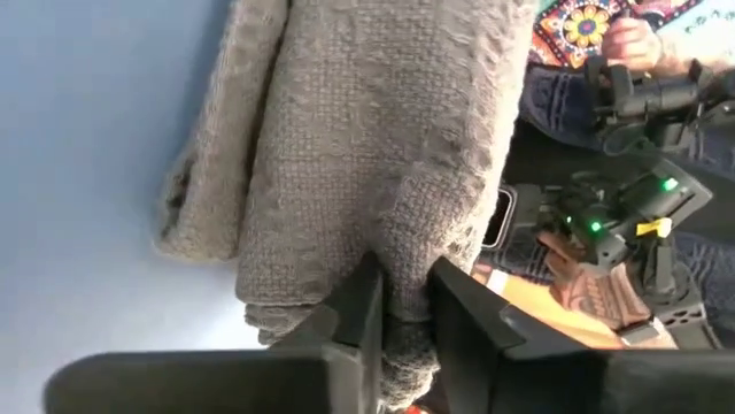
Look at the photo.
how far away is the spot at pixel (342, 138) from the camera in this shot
About 4.1 in.
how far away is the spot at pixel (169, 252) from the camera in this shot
About 3.9 in.
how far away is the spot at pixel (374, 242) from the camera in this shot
About 3.9 in.
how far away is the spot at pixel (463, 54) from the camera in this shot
About 3.8 in.
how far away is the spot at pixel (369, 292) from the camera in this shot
About 3.2 in.
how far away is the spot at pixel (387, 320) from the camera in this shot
About 3.7 in.
